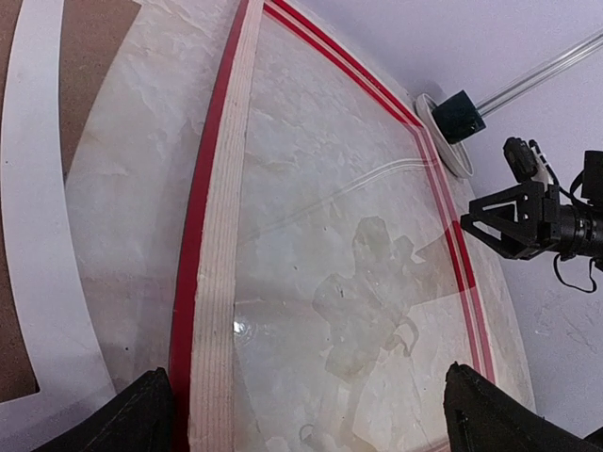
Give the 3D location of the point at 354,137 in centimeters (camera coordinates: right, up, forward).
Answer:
(4.9, 8.4, 30.5)

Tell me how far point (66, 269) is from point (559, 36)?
894mm

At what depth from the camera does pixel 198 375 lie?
0.098 meters

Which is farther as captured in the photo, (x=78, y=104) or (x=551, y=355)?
(x=551, y=355)

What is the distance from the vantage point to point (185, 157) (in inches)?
6.01

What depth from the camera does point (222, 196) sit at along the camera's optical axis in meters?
0.136

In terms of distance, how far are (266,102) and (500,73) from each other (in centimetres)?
67.8

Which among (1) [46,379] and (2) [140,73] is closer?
(1) [46,379]

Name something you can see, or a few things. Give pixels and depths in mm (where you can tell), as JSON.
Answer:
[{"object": "white plate", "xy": [438, 141]}, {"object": "black cup", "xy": [459, 115], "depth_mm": 559}]

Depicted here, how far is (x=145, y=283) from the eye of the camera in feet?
0.376

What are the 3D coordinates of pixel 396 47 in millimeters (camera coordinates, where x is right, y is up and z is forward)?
(172, 328, 533)

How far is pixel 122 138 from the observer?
0.130 m

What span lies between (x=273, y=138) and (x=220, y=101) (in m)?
0.052

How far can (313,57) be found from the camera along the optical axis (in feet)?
1.068

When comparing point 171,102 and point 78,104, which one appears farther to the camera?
point 171,102

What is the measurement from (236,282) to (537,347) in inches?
27.67

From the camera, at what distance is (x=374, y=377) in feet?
0.604

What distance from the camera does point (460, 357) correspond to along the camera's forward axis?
0.284m
